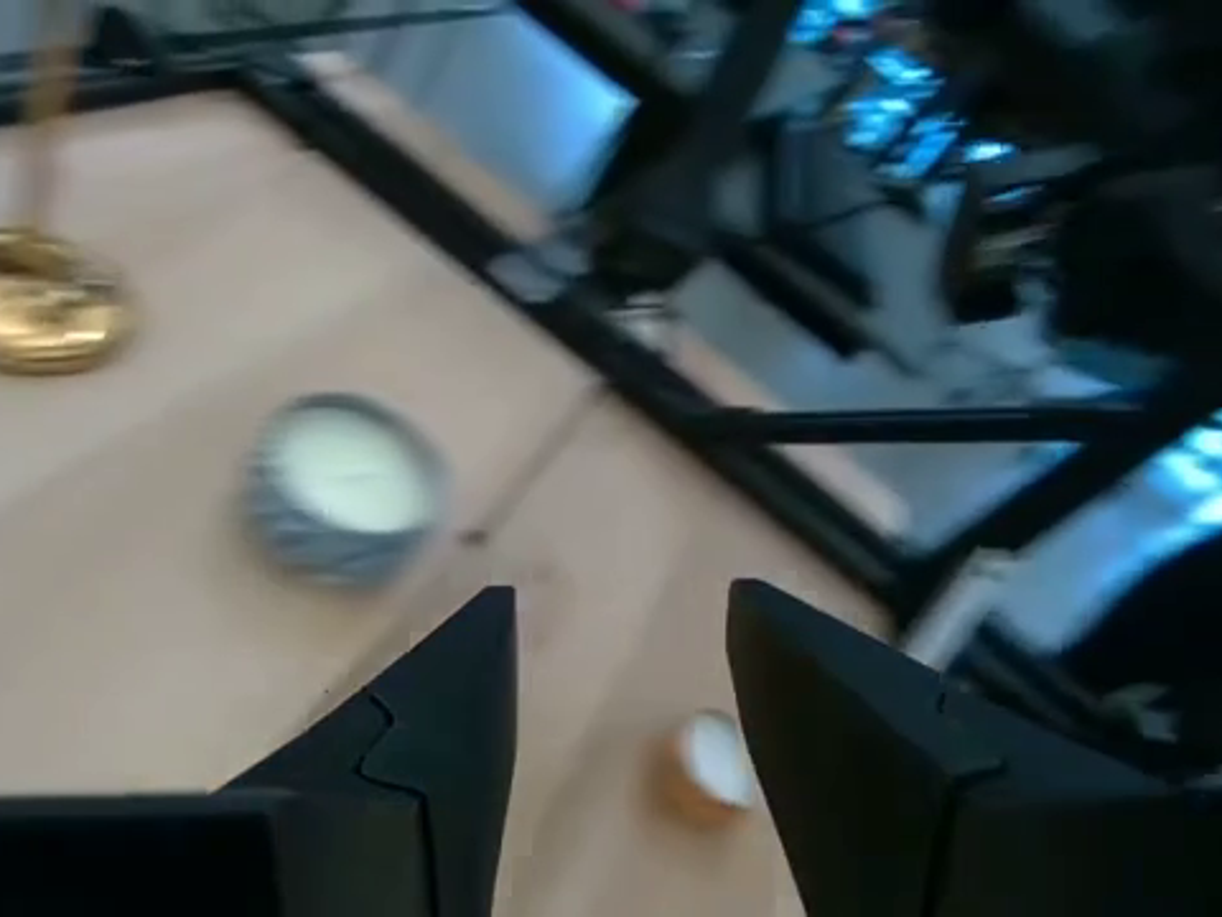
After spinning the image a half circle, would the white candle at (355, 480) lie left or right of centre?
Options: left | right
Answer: right
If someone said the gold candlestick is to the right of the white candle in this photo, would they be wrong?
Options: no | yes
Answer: yes
